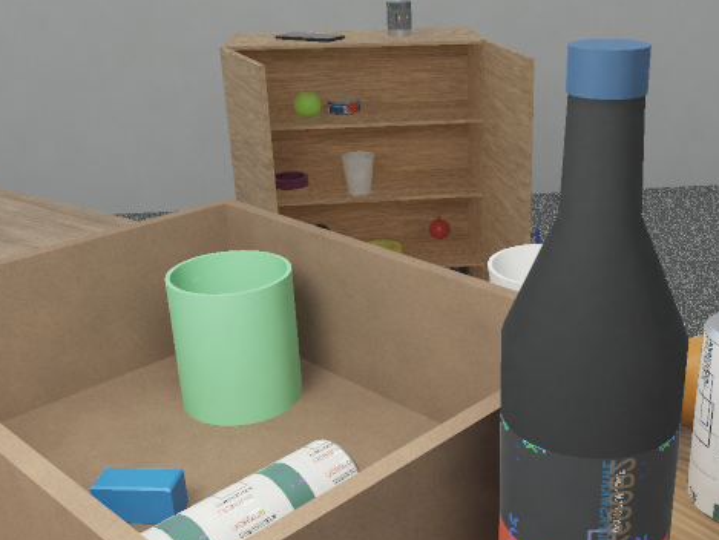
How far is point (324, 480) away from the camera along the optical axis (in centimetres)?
51.4

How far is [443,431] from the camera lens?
42.1 cm

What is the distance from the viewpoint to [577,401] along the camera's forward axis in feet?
1.091

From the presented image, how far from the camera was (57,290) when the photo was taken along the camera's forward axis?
2.287 feet

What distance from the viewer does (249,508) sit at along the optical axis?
0.488 m

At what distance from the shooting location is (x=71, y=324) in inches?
27.99

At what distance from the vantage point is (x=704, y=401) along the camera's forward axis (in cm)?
51.1

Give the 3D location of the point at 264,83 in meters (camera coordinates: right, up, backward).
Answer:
(-0.192, 0.382, -1.896)

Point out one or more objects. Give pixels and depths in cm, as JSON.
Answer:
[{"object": "block", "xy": [141, 493], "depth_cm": 55.6}]

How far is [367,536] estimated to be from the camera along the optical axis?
392 millimetres
